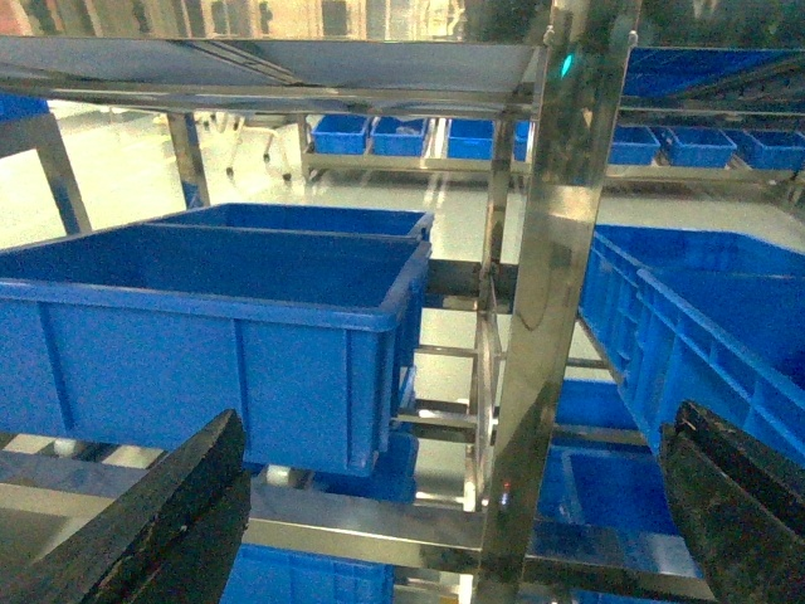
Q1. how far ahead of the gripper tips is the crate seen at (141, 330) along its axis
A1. 31.2 centimeters

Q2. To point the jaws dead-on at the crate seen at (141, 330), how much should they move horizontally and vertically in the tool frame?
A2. left 25.5 centimeters / down 17.4 centimeters

